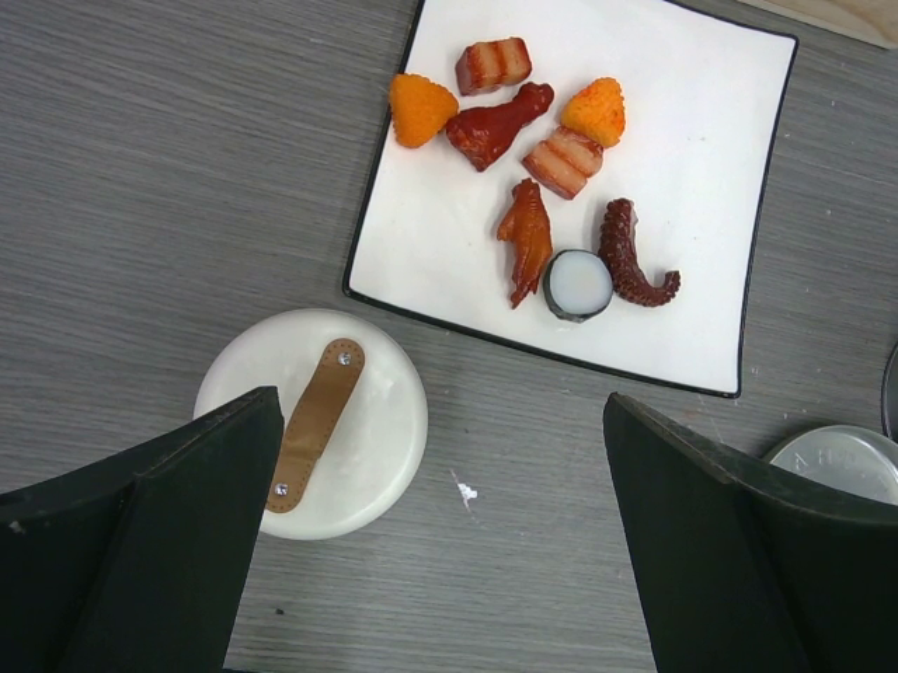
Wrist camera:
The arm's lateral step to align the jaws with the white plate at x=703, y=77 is 0.146 metres right.
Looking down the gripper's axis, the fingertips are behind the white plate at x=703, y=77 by 0.231 metres.
